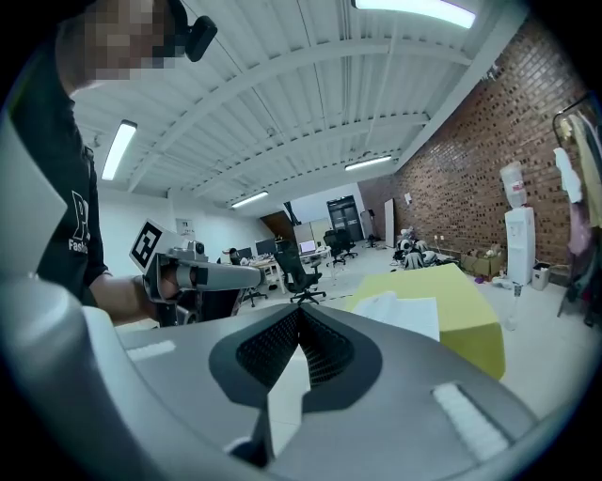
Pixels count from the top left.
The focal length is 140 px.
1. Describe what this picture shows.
A gripper's jaws are in the foreground of a large room with desks, office chairs, a brick wall and clothes on a rack, while a person in a dark top stands on the left next to another gripper-like device.
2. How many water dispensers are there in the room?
There is one water dispenser.
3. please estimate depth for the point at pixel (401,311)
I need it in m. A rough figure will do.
0.4
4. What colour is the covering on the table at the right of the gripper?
It is yellow.
